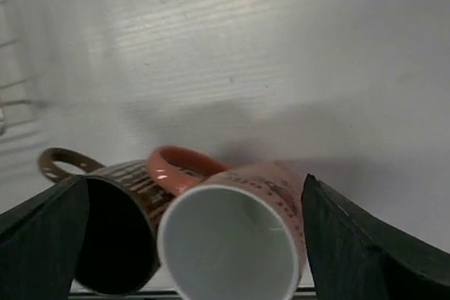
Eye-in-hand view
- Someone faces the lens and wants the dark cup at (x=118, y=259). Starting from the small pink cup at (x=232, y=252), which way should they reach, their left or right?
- right
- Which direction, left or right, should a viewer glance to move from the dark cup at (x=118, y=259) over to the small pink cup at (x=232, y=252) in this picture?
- right
